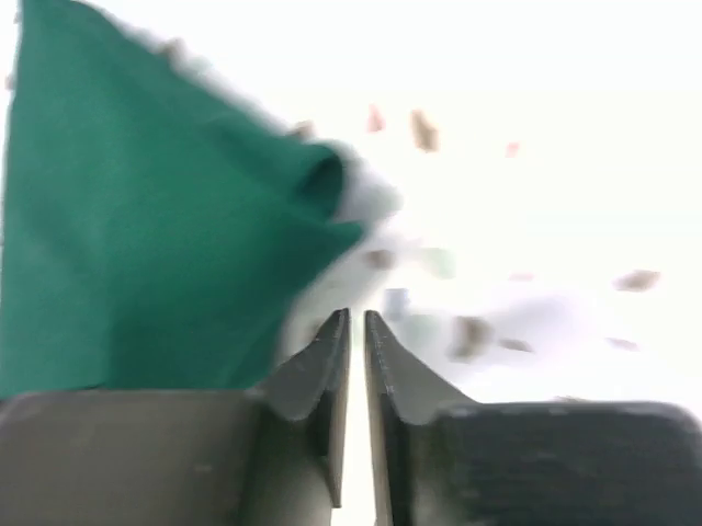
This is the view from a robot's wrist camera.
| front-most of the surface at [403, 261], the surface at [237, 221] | the surface at [237, 221] |
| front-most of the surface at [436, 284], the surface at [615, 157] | the surface at [615, 157] |
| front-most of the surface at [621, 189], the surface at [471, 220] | the surface at [621, 189] |
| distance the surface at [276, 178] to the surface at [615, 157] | 11.1 cm |
